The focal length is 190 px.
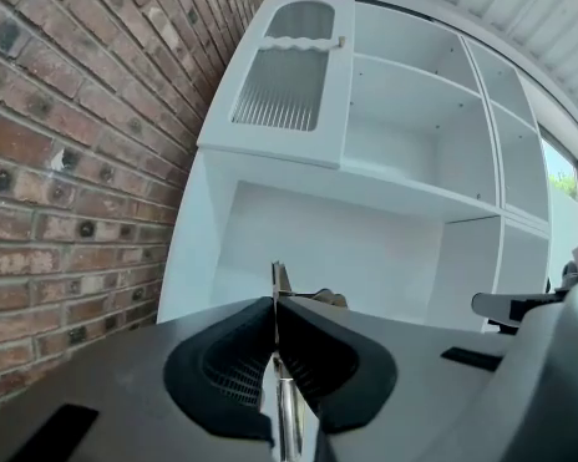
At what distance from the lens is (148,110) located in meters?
0.29

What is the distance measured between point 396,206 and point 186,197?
1.681 feet

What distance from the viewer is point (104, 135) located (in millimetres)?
216

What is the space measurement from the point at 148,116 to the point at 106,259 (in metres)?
0.33

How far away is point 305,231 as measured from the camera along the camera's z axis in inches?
25.68

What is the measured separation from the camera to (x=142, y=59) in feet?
0.70

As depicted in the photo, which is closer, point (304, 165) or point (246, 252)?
point (304, 165)

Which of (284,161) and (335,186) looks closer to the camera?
(284,161)

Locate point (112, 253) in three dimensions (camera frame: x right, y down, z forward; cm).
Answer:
(-37.5, 6.1, 30.9)

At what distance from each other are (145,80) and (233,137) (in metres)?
0.24

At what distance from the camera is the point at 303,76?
1.077ft

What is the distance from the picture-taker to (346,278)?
640 mm

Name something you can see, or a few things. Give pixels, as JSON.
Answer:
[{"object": "clip", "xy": [287, 417]}]

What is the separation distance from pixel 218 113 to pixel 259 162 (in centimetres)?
13.8

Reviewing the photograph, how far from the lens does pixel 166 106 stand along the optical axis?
13.03 inches

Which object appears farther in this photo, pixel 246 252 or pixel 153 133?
pixel 246 252

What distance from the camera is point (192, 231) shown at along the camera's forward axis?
38.7 cm

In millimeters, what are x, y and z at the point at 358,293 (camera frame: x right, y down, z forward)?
(239, 218, 636)
